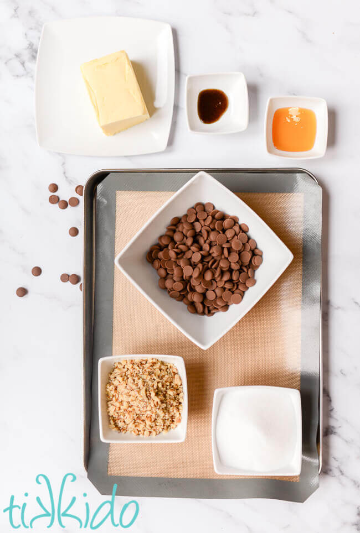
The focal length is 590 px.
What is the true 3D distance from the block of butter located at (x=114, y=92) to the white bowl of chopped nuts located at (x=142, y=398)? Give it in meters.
Approximately 0.393m.
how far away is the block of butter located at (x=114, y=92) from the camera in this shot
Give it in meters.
Approximately 0.760m.
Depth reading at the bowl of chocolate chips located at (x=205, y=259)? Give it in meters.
Approximately 0.732m.
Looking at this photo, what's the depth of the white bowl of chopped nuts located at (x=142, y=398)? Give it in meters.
Approximately 0.720m.
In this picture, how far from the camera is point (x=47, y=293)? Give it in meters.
Approximately 0.807m.
